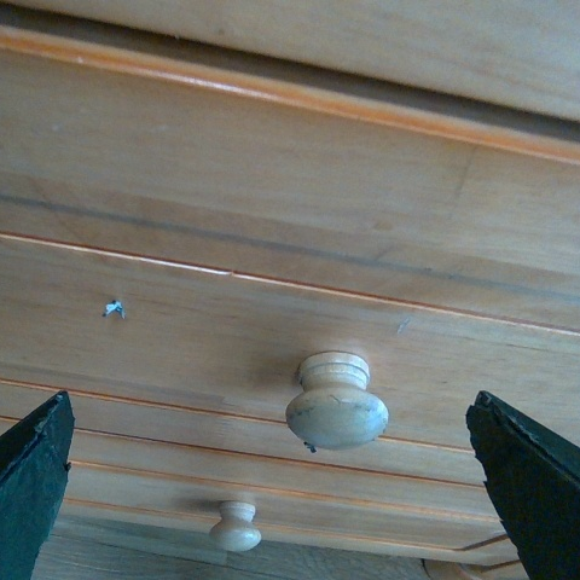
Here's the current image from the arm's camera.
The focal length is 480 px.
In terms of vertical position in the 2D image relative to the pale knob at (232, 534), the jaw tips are further up.
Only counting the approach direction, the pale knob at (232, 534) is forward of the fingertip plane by 6.6 centimetres.
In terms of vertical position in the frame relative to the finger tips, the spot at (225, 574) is further down.
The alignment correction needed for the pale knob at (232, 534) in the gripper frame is 0.4 centimetres to the left and 14.5 centimetres down.
